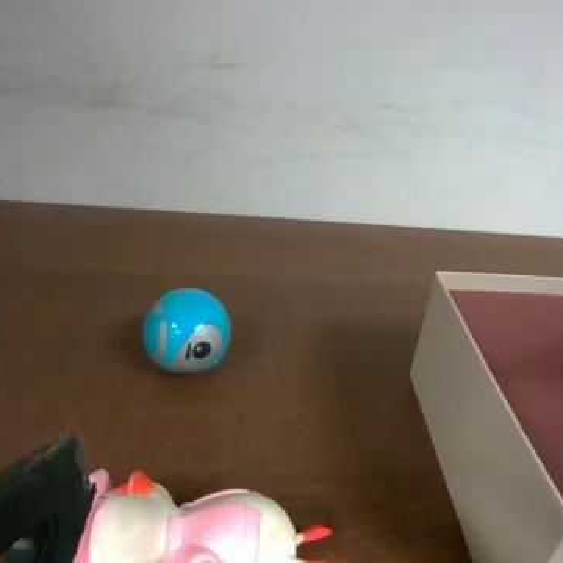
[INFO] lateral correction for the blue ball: left
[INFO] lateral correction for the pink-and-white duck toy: left
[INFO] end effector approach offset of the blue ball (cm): 21.6
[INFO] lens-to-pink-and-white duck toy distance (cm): 21.0
